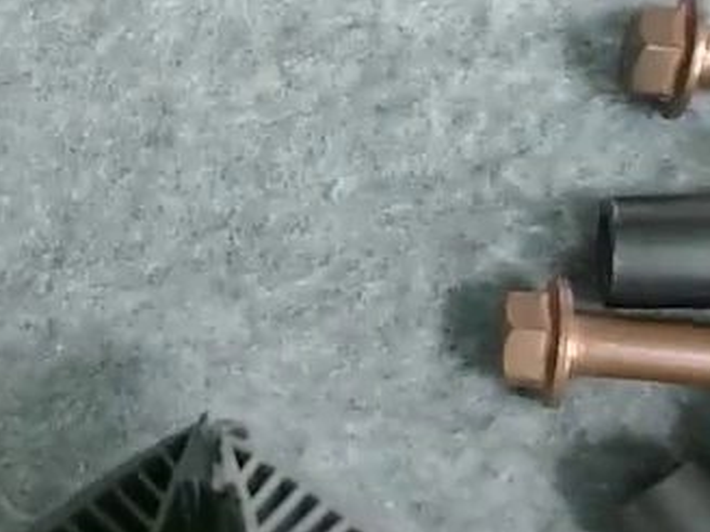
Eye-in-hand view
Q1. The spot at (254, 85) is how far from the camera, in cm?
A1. 18.9cm

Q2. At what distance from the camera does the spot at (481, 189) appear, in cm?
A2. 17.8cm

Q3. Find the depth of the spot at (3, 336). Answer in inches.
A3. 7.0in

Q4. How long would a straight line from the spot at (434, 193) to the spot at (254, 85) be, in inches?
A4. 1.6in

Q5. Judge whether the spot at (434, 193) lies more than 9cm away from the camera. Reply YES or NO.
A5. YES

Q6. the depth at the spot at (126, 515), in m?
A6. 0.109m

